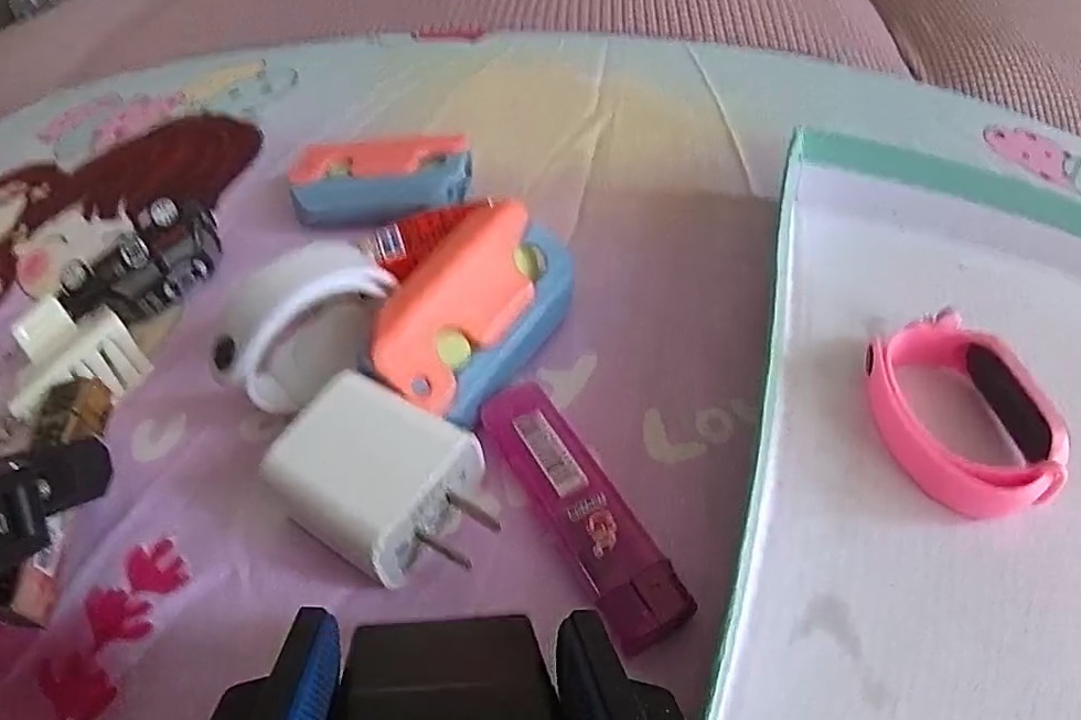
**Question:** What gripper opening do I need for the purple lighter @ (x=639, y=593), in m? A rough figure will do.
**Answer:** 0.02

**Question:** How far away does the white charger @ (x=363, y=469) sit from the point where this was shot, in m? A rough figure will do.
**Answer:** 0.16

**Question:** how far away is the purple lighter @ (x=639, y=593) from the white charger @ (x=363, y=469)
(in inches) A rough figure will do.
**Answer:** 3

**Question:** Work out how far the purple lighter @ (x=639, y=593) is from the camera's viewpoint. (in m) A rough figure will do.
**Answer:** 0.15

